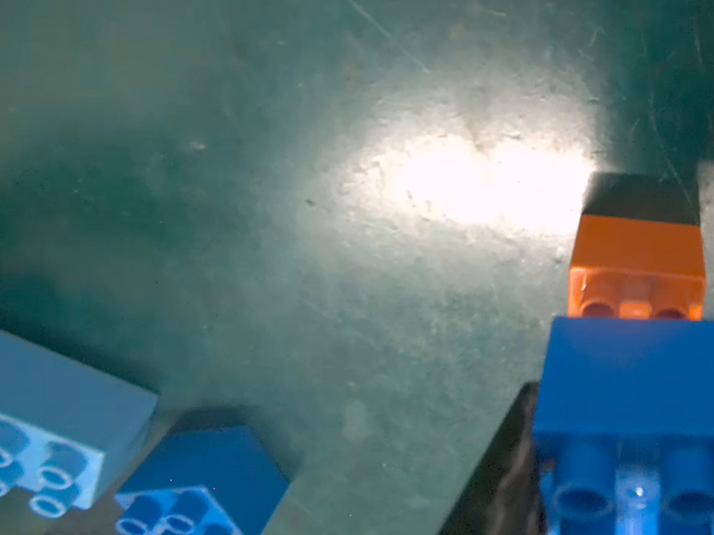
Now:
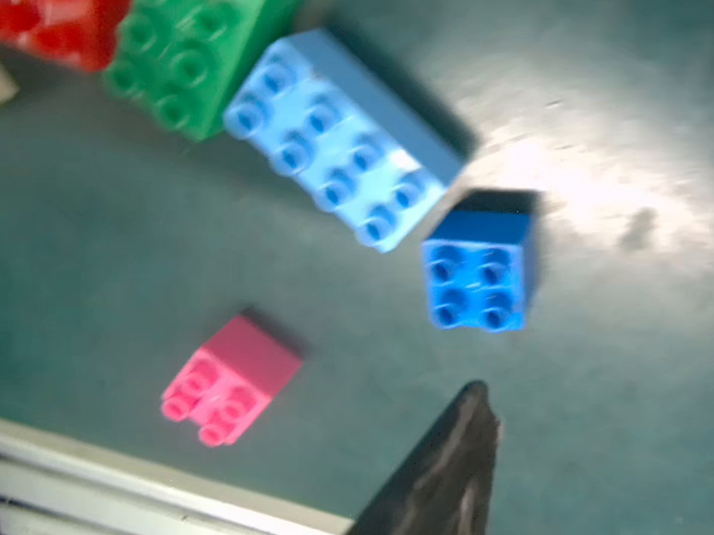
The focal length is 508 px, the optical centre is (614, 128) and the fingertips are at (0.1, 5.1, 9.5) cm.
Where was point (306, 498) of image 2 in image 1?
out of view
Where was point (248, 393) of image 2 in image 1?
out of view
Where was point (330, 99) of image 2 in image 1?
out of view
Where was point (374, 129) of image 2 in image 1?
[0, 416]
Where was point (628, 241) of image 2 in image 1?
[345, 428]
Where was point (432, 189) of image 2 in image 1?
[89, 454]
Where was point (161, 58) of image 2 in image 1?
out of view
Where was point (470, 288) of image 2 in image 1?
[176, 531]
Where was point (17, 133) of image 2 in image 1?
out of view
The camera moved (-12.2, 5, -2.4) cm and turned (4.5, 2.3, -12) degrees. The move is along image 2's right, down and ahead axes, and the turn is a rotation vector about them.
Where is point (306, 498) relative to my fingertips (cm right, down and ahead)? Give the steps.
In image 1: out of view, so can't triangulate
Estimated depth: about 24.0 cm
Right of the camera: about -14.6 cm
Down from the camera: about 16.4 cm
From the fingertips = (right, down, depth) - fingertips = (-14.6, 16.4, 24.0) - (0.1, 5.1, 9.5) = (-14.7, 11.3, 14.5) cm
Is that point where the fingertips would close? no
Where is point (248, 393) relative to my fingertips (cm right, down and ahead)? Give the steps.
In image 1: out of view, so can't triangulate
Estimated depth: about 19.7 cm
Right of the camera: about -14.3 cm
Down from the camera: about 9.6 cm
From the fingertips = (right, down, depth) - fingertips = (-14.3, 9.6, 19.7) - (0.1, 5.1, 9.5) = (-14.4, 4.5, 10.2) cm
Is that point where the fingertips would close? no
